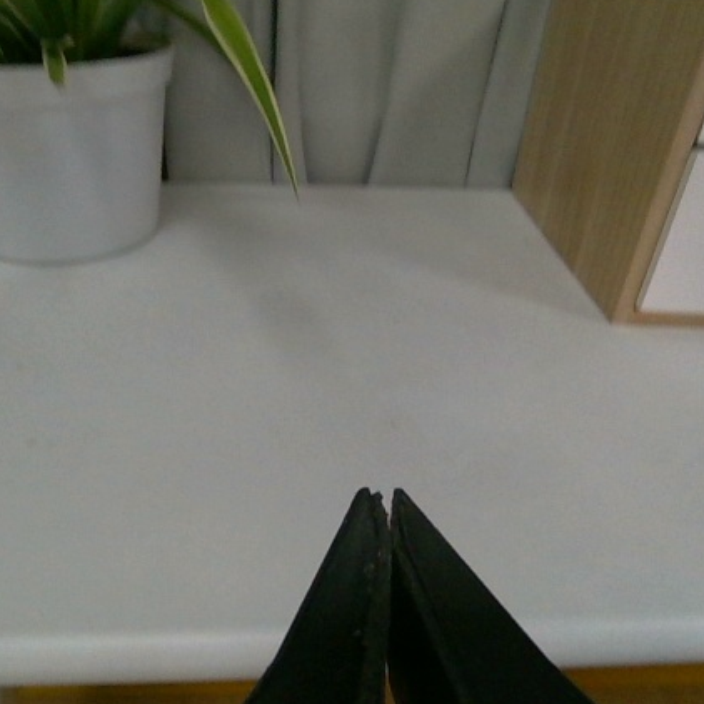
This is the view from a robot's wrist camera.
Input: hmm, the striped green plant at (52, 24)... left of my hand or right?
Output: left
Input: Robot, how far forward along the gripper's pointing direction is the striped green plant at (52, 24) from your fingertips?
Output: approximately 37 centimeters
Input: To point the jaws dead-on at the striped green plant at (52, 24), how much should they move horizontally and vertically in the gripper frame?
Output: 16 centimeters left, then 6 centimeters up
